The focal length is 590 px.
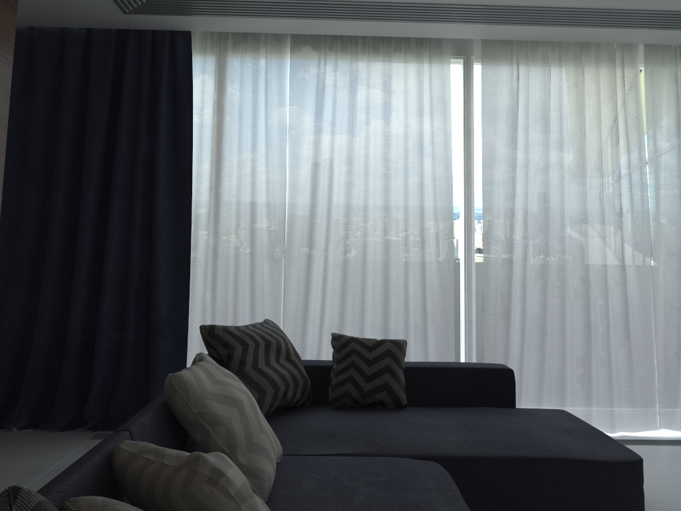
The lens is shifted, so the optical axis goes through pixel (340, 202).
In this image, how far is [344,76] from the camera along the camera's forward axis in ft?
13.2

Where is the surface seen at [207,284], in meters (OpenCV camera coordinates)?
(-0.86, 0.53, 3.82)

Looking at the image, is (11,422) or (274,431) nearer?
(274,431)

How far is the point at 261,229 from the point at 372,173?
827 mm

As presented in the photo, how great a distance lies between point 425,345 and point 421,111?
5.02 ft

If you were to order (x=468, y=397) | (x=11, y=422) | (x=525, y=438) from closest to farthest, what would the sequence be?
1. (x=525, y=438)
2. (x=468, y=397)
3. (x=11, y=422)

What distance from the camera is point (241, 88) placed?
393 centimetres

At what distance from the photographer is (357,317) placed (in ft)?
12.5

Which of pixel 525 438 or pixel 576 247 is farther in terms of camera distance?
pixel 576 247

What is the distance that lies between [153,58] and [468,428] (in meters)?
2.99

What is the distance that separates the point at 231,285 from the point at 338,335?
972 mm

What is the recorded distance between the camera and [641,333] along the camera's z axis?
380 centimetres

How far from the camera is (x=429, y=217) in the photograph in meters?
3.92

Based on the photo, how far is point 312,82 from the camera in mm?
3995

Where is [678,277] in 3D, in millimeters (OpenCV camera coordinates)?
(2184, 479, 3801)

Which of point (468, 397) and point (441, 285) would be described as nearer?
point (468, 397)

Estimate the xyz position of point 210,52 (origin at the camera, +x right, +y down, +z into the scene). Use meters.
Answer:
(-0.89, -1.03, 4.00)

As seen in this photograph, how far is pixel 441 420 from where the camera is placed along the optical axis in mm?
2671

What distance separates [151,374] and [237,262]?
86 cm

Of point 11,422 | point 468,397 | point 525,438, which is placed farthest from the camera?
point 11,422

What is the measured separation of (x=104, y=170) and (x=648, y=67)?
3.71 m

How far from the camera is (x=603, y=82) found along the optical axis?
13.1 ft

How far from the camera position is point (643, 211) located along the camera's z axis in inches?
153
